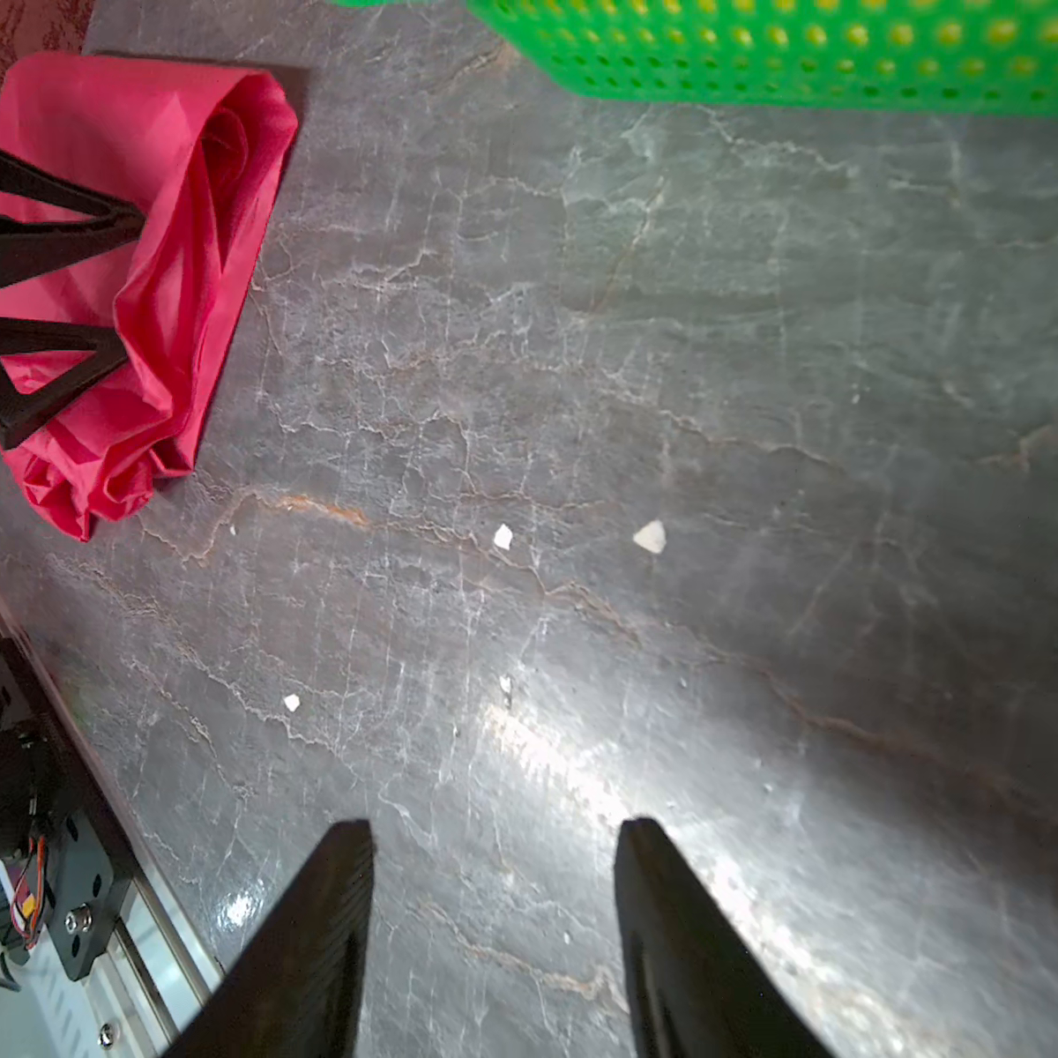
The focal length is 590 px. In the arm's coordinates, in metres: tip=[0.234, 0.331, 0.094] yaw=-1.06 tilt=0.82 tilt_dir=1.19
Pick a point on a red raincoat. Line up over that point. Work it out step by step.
Red raincoat: at (188, 182)
Spot straight below the gripper: (656, 760)
Offset right in the picture: about -0.187 m
Offset up in the picture: about 0.211 m
Picture right, in the arm's axes = (cos(yaw), sin(yaw)) = (cos(-1.06), sin(-1.06)) = (0.489, -0.872)
Picture up, in the arm's axes = (-sin(yaw), cos(yaw)) = (0.872, 0.489)
Move = offset right * picture right + offset up * picture up = -0.187 * (0.489, -0.872) + 0.211 * (0.872, 0.489) = (0.093, 0.266) m
New position = tip + move = (0.234, 0.331) + (0.093, 0.266) = (0.327, 0.597) m
Length of the move = sqrt(0.093^2 + 0.266^2) = 0.282 m
Already lined up (within 0.02 m)? 0.282 >= 0.02, so no
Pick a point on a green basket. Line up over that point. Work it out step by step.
Green basket: at (933, 55)
Spot straight below the gripper: (656, 760)
Offset right in the picture: about 0.072 m
Offset up in the picture: about 0.142 m
Picture right, in the arm's axes = (cos(yaw), sin(yaw)) = (cos(-1.06), sin(-1.06)) = (0.489, -0.872)
Picture up, in the arm's axes = (-sin(yaw), cos(yaw)) = (0.872, 0.489)
Move = offset right * picture right + offset up * picture up = 0.072 * (0.489, -0.872) + 0.142 * (0.872, 0.489) = (0.159, 0.007) m
New position = tip + move = (0.234, 0.331) + (0.159, 0.007) = (0.393, 0.338) m
Length of the move = sqrt(0.159^2 + 0.007^2) = 0.159 m
Already lined up (within 0.02 m)? 0.159 >= 0.02, so no
